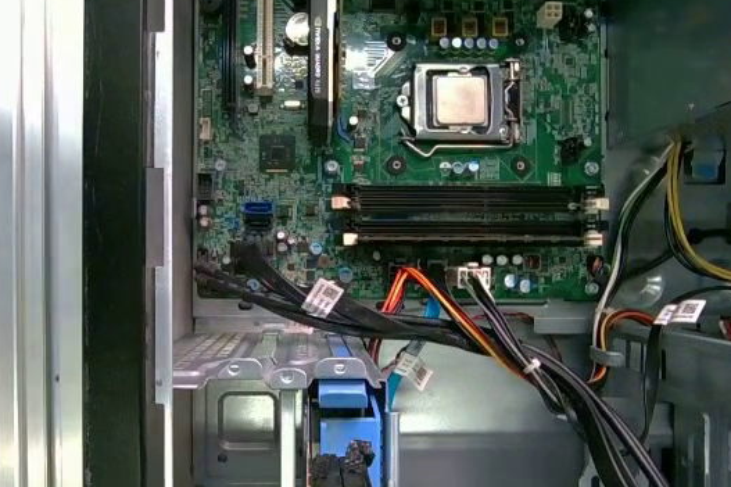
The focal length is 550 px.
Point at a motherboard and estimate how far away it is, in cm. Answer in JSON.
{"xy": [400, 97], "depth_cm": 32.7}
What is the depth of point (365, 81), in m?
0.33
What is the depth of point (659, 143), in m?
0.32
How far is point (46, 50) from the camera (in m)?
0.35
